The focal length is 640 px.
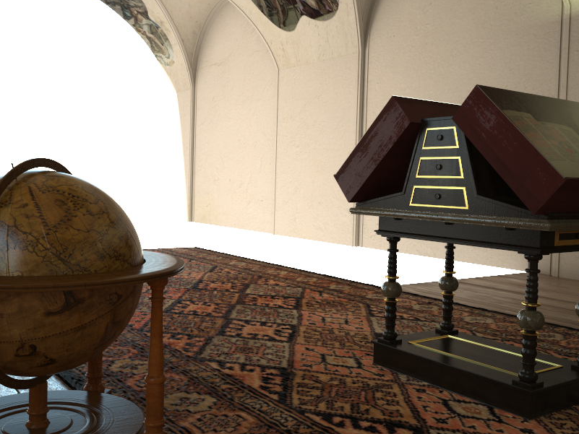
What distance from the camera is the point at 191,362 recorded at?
15.5ft

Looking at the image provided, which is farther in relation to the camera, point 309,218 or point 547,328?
point 309,218

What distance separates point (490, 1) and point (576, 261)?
4705mm

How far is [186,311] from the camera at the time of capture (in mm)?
6485

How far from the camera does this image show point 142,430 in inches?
114

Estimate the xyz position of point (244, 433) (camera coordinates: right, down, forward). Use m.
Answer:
(-0.24, 1.15, 3.42)

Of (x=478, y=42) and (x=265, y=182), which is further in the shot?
(x=265, y=182)

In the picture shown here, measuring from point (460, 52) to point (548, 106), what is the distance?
26.4ft

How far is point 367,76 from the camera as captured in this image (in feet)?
44.7

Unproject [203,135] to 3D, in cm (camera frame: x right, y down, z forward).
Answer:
(-264, -251, 1963)

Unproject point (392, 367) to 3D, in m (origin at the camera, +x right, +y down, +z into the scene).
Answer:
(0.74, 1.09, 4.64)

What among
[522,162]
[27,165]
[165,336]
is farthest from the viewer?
[165,336]

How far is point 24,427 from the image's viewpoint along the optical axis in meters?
2.86

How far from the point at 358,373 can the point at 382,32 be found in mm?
10103

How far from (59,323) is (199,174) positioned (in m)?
17.6

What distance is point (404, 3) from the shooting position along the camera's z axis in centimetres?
1273

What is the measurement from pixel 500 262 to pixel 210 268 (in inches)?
196

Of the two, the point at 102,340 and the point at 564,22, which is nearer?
the point at 102,340

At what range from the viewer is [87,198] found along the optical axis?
8.86 feet

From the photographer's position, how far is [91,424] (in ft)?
9.61

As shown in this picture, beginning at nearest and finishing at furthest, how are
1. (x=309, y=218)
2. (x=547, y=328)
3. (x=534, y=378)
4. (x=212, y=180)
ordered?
(x=534, y=378)
(x=547, y=328)
(x=309, y=218)
(x=212, y=180)

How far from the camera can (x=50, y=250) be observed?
248cm

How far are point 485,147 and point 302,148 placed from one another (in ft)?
38.6
